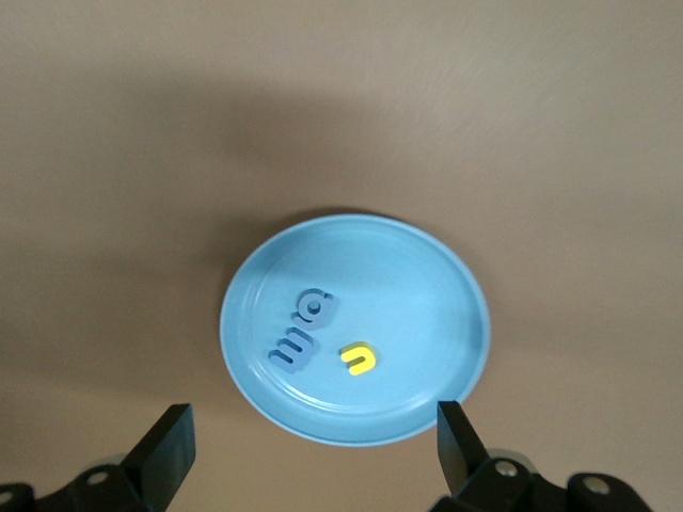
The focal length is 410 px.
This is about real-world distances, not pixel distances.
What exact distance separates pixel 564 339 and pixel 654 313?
2.70 inches

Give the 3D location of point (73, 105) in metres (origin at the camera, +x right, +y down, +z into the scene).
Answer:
(-0.181, -0.102, 0.273)

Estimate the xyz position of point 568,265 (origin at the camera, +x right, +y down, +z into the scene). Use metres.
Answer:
(0.164, 0.005, 0.300)

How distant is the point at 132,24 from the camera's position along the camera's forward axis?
25.4 centimetres

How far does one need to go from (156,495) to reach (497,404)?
0.979ft

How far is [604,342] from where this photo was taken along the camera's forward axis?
12.68 inches

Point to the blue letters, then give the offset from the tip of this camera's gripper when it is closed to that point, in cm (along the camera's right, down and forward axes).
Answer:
[304,344], offset (-2.0, 0.7, 15.6)

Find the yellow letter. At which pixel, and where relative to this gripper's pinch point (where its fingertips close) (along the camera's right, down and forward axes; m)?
[360, 360], offset (0.024, 0.021, 0.163)

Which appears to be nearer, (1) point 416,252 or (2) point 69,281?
(1) point 416,252

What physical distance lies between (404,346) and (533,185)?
0.150m

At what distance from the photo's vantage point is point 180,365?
34.4 centimetres

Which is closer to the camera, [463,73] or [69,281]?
[463,73]

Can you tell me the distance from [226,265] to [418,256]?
0.465ft

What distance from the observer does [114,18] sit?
25.3 centimetres

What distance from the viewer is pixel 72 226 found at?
303 mm

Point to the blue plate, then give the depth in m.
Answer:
(427, 277), 0.298 m

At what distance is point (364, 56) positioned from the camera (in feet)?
0.841

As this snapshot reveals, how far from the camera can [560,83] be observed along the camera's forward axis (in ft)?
0.847

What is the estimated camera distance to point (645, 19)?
244mm

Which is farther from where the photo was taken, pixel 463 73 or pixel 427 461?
pixel 427 461
